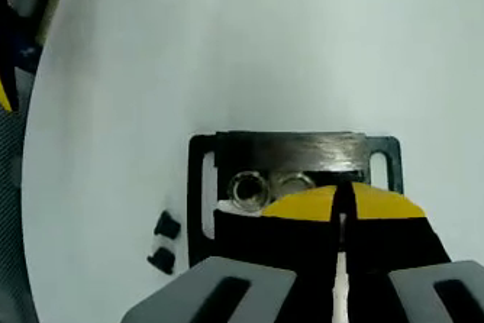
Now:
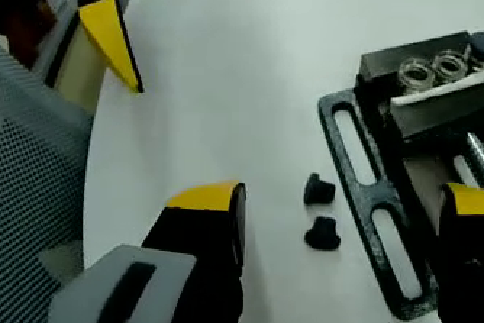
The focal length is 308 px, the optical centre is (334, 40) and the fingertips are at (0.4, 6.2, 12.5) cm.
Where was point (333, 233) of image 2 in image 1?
[171, 266]
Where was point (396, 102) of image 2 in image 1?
[221, 206]
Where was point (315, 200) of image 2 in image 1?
[162, 233]
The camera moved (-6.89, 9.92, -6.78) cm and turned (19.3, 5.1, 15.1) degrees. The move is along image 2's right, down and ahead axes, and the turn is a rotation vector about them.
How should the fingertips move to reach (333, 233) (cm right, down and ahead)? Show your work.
Same point in image 1: (171, 266)
Lens distortion: too large to triangulate
Depth ~ 13.7 cm
Right of the camera ~ -0.1 cm
Down from the camera ~ 10.0 cm
From the fingertips = (right, down, depth) - fingertips = (-0.1, 10.0, 13.7) - (0.4, 6.2, 12.5) = (-0.5, 3.8, 1.2) cm
Between the fingers? no
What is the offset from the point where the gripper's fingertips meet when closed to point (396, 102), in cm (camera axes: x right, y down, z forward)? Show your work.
Same point in image 1: (221, 206)
Lens distortion: too large to triangulate
Depth ~ 15.4 cm
Right of the camera = (x - centre x) * depth / focal length = (396 - 334) * 15.4 / 308 = 3.1 cm
Down from the camera = (y - centre y) * depth / focal length = (102 - 40) * 15.4 / 308 = 3.1 cm
From the fingertips = (right, down, depth) - fingertips = (3.1, 3.1, 15.4) - (0.4, 6.2, 12.5) = (2.7, -3.1, 2.9) cm
Between the fingers? no
